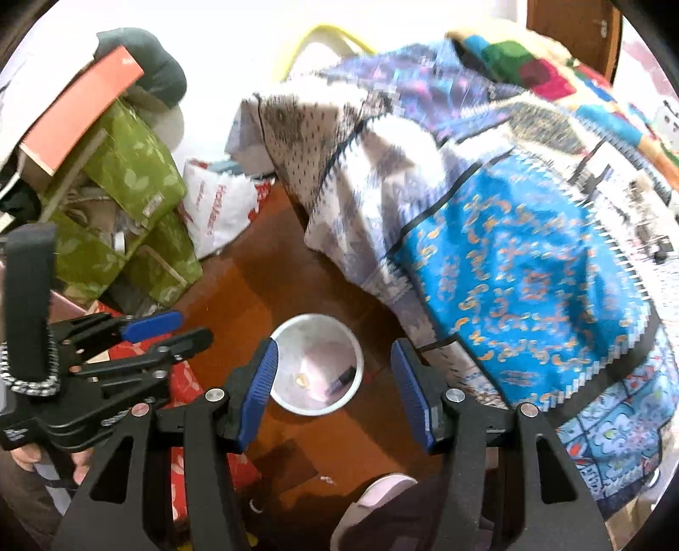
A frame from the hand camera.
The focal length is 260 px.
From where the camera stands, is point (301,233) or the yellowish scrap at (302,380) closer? The yellowish scrap at (302,380).
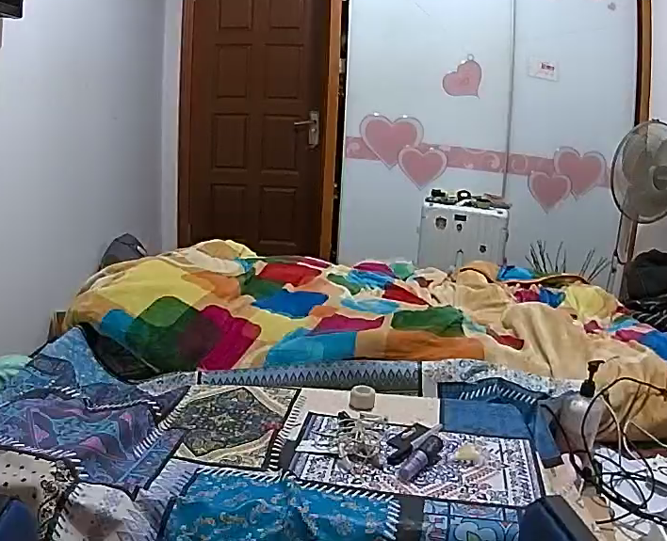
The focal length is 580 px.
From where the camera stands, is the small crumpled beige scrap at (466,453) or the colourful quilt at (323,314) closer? The small crumpled beige scrap.
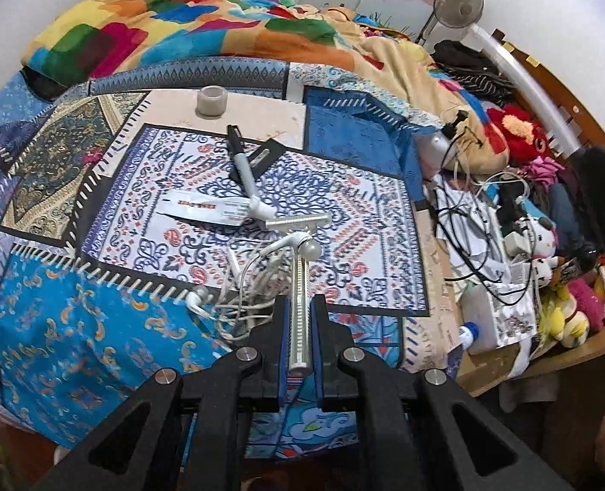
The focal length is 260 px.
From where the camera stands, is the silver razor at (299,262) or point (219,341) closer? The silver razor at (299,262).
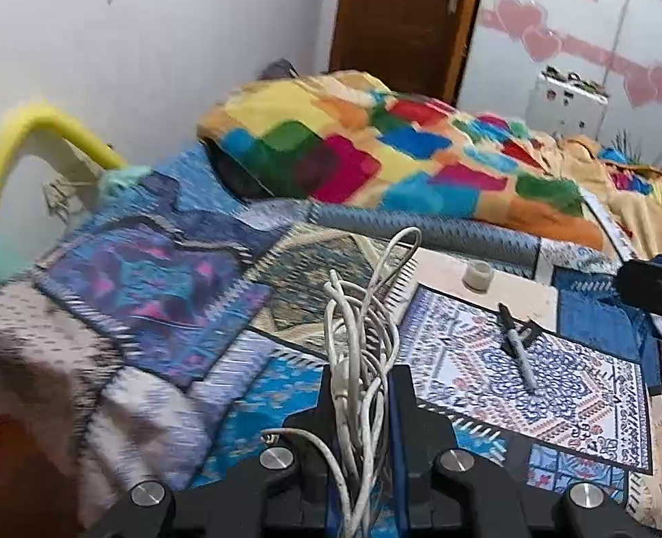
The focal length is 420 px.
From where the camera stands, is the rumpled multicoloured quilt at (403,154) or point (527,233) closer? Point (527,233).
